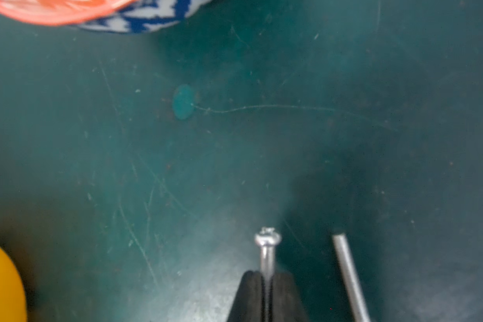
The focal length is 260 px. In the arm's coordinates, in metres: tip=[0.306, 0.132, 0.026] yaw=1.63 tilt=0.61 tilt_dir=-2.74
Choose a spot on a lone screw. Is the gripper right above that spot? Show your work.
Lone screw: pixel (267, 245)
Where the gripper would land: (260, 290)
Gap right in the image ≈ 0.005 m
Gap up in the image ≈ 0.017 m
Image right, in the arm's axes = (cos(yaw), sin(yaw)) = (cos(1.63), sin(1.63)) = (-0.059, 0.998)
Image up, in the arm's axes = (-sin(yaw), cos(yaw)) = (-0.998, -0.059)
Move = gap right · image right + gap up · image up = 0.005 · (-0.059, 0.998) + 0.017 · (-0.998, -0.059) = (-0.017, 0.004) m
Goal = tip + move = (0.306, 0.132) + (-0.017, 0.004) = (0.289, 0.136) m
Distance to move = √((-0.017)² + 0.004²) = 0.017 m
Lined up (within 0.02 m)? 0.017 < 0.02, so yes
